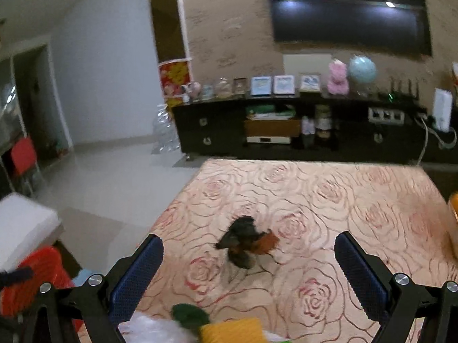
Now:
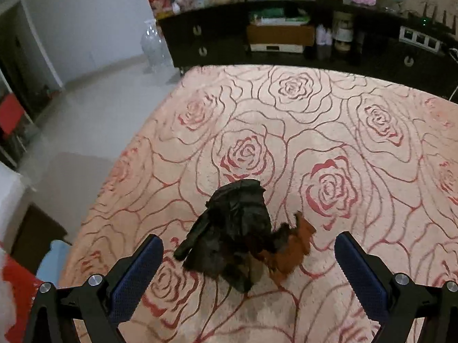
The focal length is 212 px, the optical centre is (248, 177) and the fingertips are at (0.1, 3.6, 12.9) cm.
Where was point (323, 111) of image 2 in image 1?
[291, 188]
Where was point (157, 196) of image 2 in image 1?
[194, 232]
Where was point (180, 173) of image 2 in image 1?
[208, 221]
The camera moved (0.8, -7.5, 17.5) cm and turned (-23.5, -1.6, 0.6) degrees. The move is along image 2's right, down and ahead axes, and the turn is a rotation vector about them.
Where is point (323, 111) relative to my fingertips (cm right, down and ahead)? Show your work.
In image 1: (291, 188)
Lens distortion: too large to triangulate
Depth by eye ≈ 25.3 cm
Right of the camera ≈ 9.7 cm
Down from the camera ≈ -8.5 cm
Offset = (right, down, depth) - fingertips = (9.7, -8.5, 25.3) - (0.1, 3.6, 12.9) = (9.6, -12.1, 12.4) cm
Is that point where the fingertips would close? no
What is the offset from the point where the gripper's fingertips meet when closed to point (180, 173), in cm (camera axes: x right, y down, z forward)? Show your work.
In image 1: (208, 221)
Lens distortion: too large to triangulate
Depth by eye ≈ 22.4 cm
Right of the camera ≈ -7.5 cm
Down from the camera ≈ -0.5 cm
Offset = (right, down, depth) - fingertips = (-7.5, -0.5, 22.4) - (0.1, 3.6, 12.9) = (-7.6, -4.1, 9.5) cm
Is that point where the fingertips would close? no
